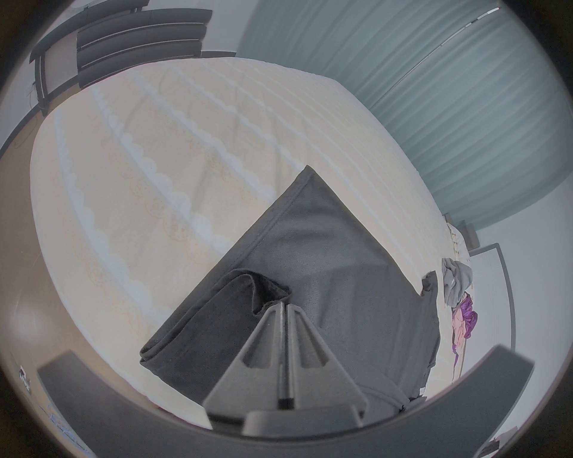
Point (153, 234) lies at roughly 4.1 inches from the camera.
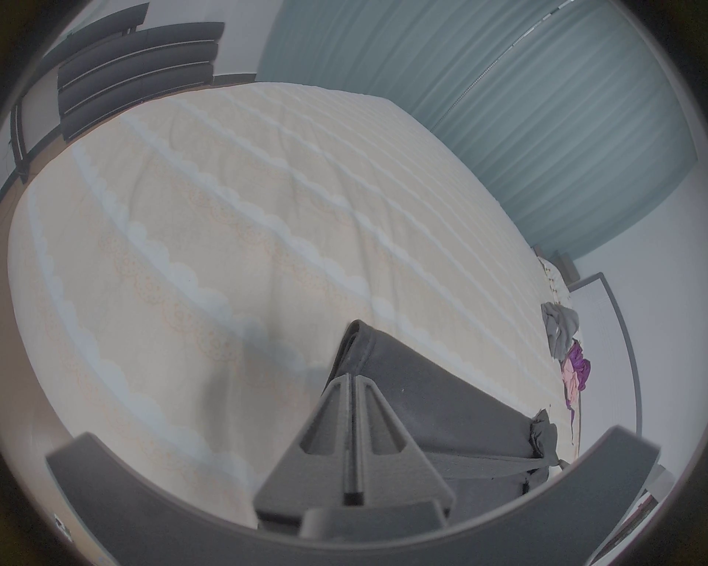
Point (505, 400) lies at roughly 8.2 inches from the camera.
